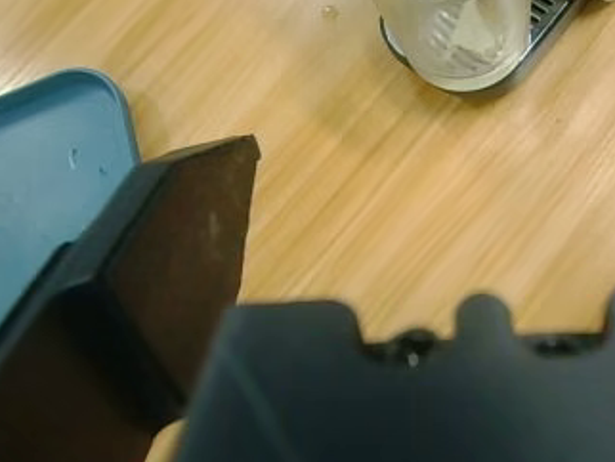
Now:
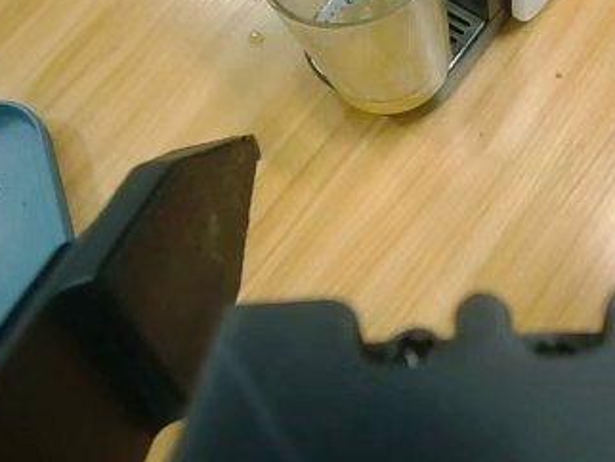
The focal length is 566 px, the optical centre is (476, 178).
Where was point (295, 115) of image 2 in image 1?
[368, 92]
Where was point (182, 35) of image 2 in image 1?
[256, 7]
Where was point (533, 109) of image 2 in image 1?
[614, 95]
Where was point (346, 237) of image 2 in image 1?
[417, 220]
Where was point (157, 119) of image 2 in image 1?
[231, 92]
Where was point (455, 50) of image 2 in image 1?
[535, 30]
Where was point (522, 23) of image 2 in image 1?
[605, 4]
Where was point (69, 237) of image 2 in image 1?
hidden
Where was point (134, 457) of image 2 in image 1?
on the gripper
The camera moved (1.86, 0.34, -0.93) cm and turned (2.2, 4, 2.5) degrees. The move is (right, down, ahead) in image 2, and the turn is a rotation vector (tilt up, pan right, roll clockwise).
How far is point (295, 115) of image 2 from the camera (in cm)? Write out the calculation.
In image 1: (368, 92)
Lens distortion: small
Corrected for the turn = (368, 92) rotated by (-2.2, -4, -2.5) degrees = (324, 119)
Shift in x = 324 − 295 = 29 px
Pixels from centre = 324 − 476 = -152 px
Depth = (focal length × move right − pixels from centre × move ahead) / shift = (566 × 1.86 − (-152) × (-0.93)) / 29 = (1052.76 − 141.36) / 29 = 911.4 / 29 = 31.4 cm
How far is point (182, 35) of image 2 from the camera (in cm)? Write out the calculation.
In image 1: (256, 7)
Lens distortion: small
Corrected for the turn = (256, 7) rotated by (-2.2, -4, -2.5) degrees = (205, 36)
Shift in x = 205 − 182 = 23 px
Pixels from centre = 205 − 476 = -271 px
Depth = (focal length × move right − pixels from centre × move ahead) / shift = (566 × 1.86 − (-271) × (-0.93)) / 23 = (1052.76 − 252.03) / 23 = 800.73 / 23 = 34.8 cm
